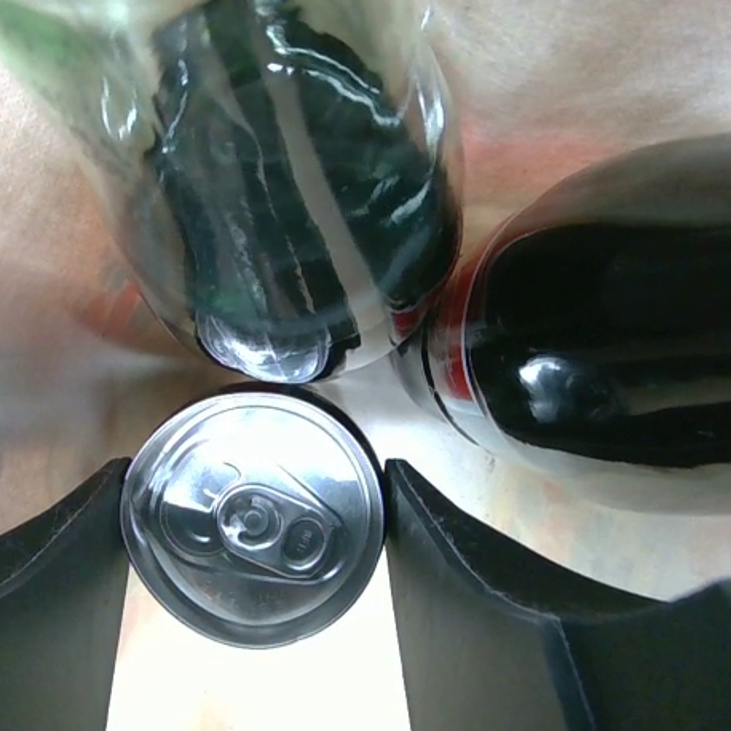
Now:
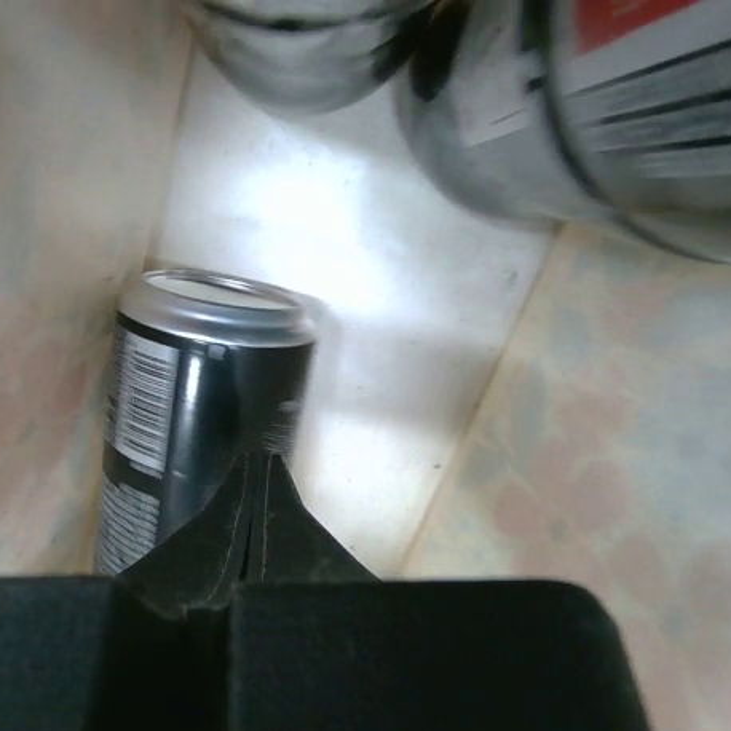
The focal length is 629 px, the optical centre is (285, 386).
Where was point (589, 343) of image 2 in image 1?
[544, 497]
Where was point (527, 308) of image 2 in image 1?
[507, 475]
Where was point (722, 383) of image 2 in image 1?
[611, 517]
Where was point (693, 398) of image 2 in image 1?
[600, 528]
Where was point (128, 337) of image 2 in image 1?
hidden
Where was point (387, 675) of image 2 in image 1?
on the gripper
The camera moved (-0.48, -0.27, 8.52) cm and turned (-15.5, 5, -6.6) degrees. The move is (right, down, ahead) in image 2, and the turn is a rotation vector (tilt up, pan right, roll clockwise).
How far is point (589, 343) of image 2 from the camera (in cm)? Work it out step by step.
Match in image 1: (544, 497)
Lens distortion: small
Corrected for the turn = (544, 497) rotated by (15.5, -5, 6.6) degrees = (474, 350)
Parallax in x = 474 - 589 = -115 px
Pixels from centre = 474 - 285 = 189 px
Depth = (focal length × move right - pixels from centre × move ahead) / parallax = (629 × (-0.48) - 189 × 8.52) / (-115) = (-301.92 - 1610.28) / (-115) = -1912.2 / (-115) = 16.6 cm
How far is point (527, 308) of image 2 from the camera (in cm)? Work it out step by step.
Match in image 1: (507, 475)
Lens distortion: small
Corrected for the turn = (507, 475) rotated by (15.5, -5, 6.6) degrees = (444, 325)
Parallax in x = 444 - 527 = -83 px
Pixels from centre = 444 - 285 = 159 px
Depth = (focal length × move right - pixels from centre × move ahead) / parallax = (629 × (-0.48) - 159 × 8.52) / (-83) = (-301.92 - 1354.68) / (-83) = -1656.6 / (-83) = 20.0 cm
